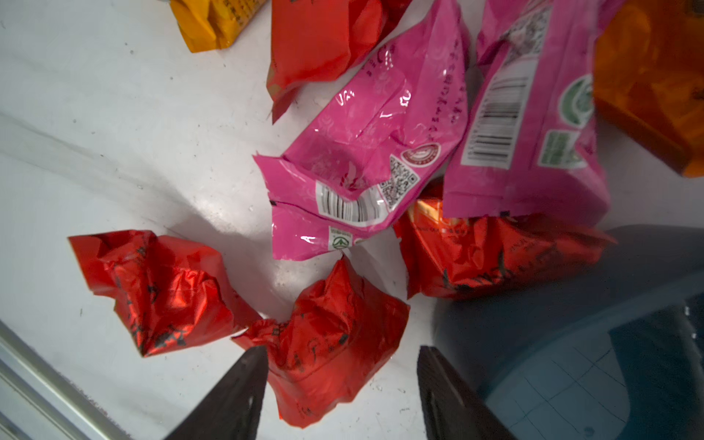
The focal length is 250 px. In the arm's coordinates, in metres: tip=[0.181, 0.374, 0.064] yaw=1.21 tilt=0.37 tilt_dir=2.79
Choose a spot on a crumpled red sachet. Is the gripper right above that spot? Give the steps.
Crumpled red sachet: pixel (335, 324)
Where the gripper would land: (346, 347)
Offset right in the picture ≈ -0.005 m
Offset up in the picture ≈ 0.007 m
Picture right, in the arm's axes = (cos(yaw), sin(yaw)) = (cos(1.21), sin(1.21)) = (0.353, 0.936)
Picture up, in the arm's axes = (-sin(yaw), cos(yaw)) = (-0.936, 0.353)
Move = offset right × picture right + offset up × picture up = -0.005 × (0.353, 0.936) + 0.007 × (-0.936, 0.353) = (-0.008, -0.002) m
Goal = tip + move = (0.181, 0.374) + (-0.008, -0.002) = (0.173, 0.372) m
Length of the move = √((-0.008)² + (-0.002)²) = 0.008 m
Lined up (within 0.02 m)? 0.008 < 0.02, so yes
